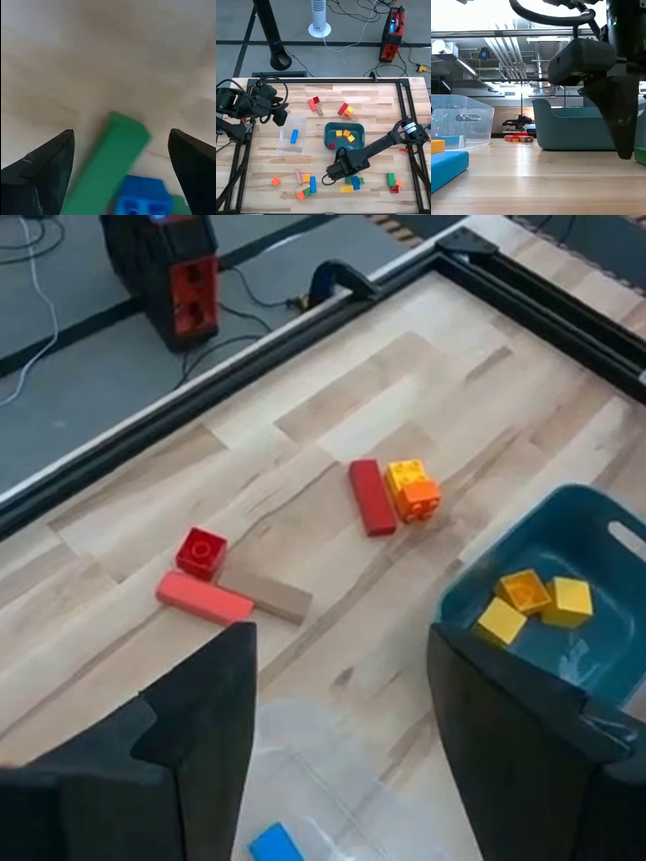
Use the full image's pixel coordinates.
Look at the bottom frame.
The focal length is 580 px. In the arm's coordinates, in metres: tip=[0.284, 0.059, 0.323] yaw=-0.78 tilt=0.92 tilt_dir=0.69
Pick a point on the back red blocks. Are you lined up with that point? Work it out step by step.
Back red blocks: pixel (202, 574)
Going straight down, the gripper lands at: (242, 837)
Error right in the picture ≈ -0.043 m
Error up in the picture ≈ 0.191 m
Picture right, in the arm's axes = (cos(yaw), sin(yaw)) = (cos(-0.78), sin(-0.78)) = (0.711, -0.703)
Picture up, in the arm's axes = (-sin(yaw), cos(yaw)) = (0.703, 0.711)
Move = error right * picture right + error up * picture up = -0.043 * (0.711, -0.703) + 0.191 * (0.703, 0.711) = (0.104, 0.166) m
Goal = tip + move = (0.284, 0.059) + (0.104, 0.166) = (0.388, 0.225) m
Length of the move = sqrt(0.104^2 + 0.166^2) = 0.196 m
Lined up (within 0.02 m)? 0.196 >= 0.02, so no
